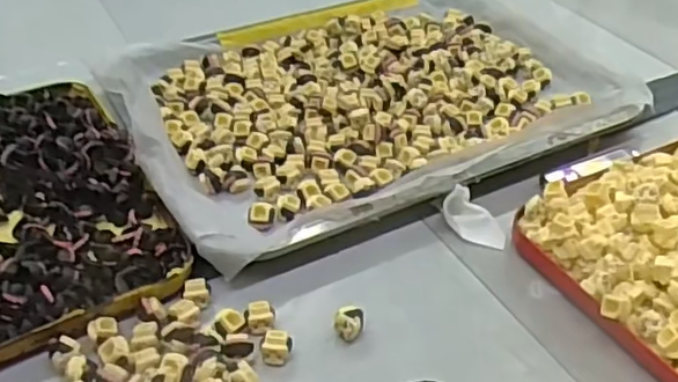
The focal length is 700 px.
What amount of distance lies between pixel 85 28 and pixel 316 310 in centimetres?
40.7

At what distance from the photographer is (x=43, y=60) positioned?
607mm

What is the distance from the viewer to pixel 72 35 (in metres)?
0.641

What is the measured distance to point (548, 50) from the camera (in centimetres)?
58.6

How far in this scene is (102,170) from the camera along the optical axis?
44.4 cm

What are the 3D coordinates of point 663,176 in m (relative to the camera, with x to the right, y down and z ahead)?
(0.204, -0.009, 0.438)

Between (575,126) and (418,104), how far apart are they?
4.47 inches

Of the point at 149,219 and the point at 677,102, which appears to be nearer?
the point at 149,219

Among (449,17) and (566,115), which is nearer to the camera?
(566,115)

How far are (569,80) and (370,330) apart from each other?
0.993 feet

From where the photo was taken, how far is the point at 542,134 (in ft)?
1.594

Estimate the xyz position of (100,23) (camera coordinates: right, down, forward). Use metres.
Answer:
(-0.221, -0.155, 0.658)

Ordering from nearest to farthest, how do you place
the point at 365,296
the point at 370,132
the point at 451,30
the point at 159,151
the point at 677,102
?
1. the point at 365,296
2. the point at 159,151
3. the point at 370,132
4. the point at 677,102
5. the point at 451,30

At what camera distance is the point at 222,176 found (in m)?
0.457

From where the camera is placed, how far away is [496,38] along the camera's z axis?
1.978ft

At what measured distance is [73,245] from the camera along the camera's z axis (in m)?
0.406

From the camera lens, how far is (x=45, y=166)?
0.465 meters

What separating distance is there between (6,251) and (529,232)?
0.301 meters

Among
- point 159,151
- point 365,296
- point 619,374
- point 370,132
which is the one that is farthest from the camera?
point 370,132

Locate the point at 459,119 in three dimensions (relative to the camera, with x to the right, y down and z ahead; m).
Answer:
(0.088, -0.052, 0.512)

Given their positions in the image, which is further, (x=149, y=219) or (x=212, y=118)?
(x=212, y=118)

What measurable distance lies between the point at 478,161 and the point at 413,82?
0.350 ft

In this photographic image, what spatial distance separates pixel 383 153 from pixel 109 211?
0.182 meters
